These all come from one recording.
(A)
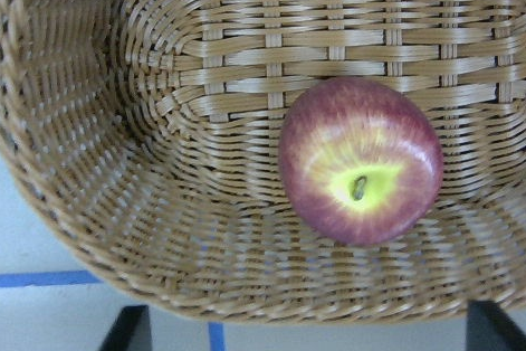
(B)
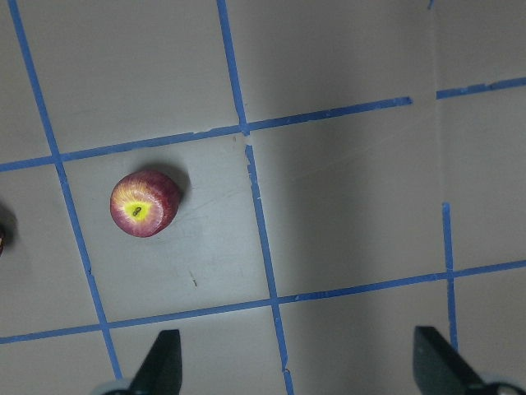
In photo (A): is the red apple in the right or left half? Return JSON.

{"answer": "right"}

